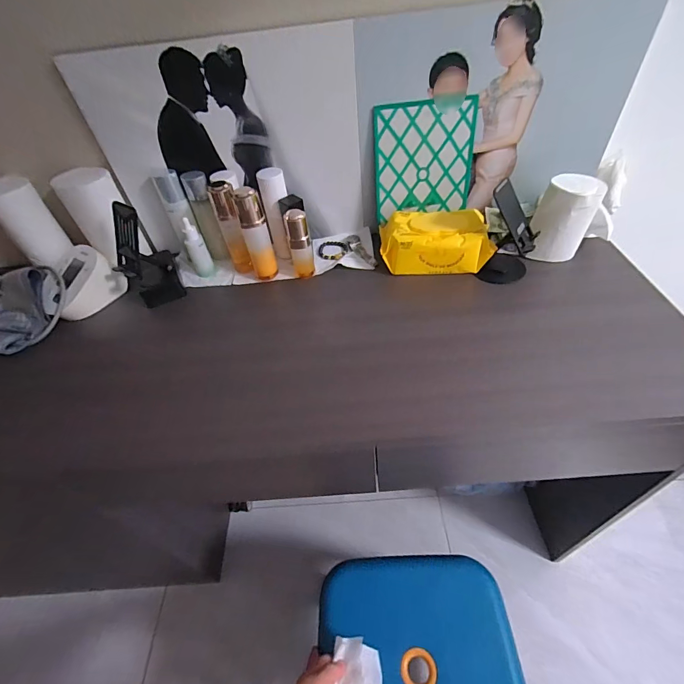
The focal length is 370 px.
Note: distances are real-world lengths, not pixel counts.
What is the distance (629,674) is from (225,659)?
38.57 inches

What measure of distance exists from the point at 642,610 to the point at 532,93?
1.220m

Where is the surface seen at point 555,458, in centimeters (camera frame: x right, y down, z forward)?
(31.1, 17.0, 53.6)

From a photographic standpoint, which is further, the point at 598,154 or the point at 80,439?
the point at 80,439

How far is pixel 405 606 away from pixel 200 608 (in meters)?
0.731

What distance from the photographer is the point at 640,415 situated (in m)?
0.516

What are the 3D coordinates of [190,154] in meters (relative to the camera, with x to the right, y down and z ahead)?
(-0.264, -0.328, 0.642)

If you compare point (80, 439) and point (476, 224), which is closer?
point (476, 224)

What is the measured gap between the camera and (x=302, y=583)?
3.421ft

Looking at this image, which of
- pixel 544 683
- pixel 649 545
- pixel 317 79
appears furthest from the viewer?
pixel 649 545

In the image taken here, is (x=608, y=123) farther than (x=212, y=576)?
No

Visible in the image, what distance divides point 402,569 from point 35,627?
1094 mm

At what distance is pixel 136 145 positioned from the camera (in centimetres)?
63.4

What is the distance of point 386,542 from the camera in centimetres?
107.9

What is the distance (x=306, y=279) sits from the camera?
26.98 inches

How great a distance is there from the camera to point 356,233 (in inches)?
30.12

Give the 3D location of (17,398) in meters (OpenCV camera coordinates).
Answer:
(-0.678, 0.118, 0.769)

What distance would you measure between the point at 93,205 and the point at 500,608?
36.94 inches

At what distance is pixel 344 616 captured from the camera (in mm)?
562

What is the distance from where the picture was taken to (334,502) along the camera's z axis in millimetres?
1112

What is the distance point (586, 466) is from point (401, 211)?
0.514 m

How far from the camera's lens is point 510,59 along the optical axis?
0.559 metres

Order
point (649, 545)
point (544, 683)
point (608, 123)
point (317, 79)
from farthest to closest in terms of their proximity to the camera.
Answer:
1. point (649, 545)
2. point (544, 683)
3. point (608, 123)
4. point (317, 79)
